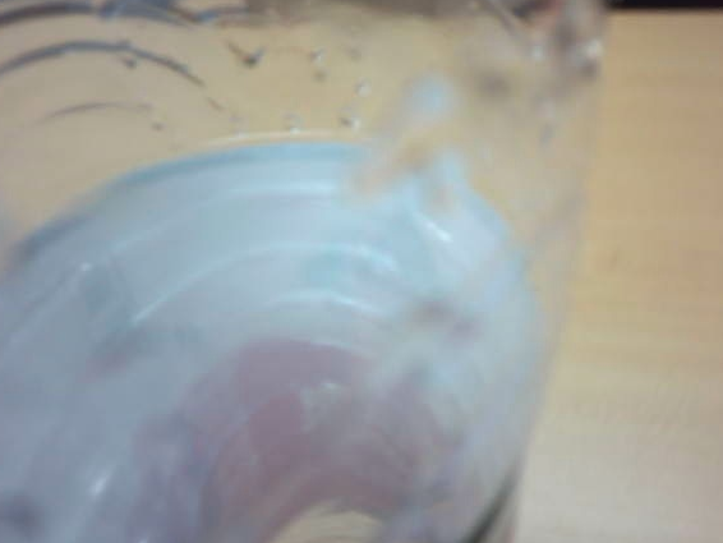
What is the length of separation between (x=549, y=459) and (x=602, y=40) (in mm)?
438

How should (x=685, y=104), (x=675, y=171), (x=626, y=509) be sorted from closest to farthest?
(x=626, y=509), (x=675, y=171), (x=685, y=104)

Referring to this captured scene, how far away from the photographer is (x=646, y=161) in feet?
1.20

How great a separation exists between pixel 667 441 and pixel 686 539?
0.04 m

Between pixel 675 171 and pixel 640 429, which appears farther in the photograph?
pixel 675 171

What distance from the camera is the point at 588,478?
19.9cm

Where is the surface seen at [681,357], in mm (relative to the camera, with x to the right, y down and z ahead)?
(132, 35, 238)

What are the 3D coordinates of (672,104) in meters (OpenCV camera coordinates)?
(0.234, -0.126, 0.430)

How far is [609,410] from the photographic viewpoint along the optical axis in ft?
0.72

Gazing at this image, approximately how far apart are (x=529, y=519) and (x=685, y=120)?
338 millimetres

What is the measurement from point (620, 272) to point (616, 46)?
1.146ft

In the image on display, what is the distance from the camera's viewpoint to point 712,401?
21.9cm

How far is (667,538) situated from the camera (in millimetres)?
180

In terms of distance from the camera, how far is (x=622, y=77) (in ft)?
1.58

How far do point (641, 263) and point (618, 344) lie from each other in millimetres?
62

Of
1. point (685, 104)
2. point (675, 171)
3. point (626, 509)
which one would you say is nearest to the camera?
point (626, 509)

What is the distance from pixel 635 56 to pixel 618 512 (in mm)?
453

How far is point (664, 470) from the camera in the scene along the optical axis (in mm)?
198

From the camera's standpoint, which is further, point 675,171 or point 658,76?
point 658,76

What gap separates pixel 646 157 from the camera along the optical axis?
0.37 metres

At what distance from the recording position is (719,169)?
1.159 ft

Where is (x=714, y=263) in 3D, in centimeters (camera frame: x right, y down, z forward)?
(17.4, -0.4, 28.3)
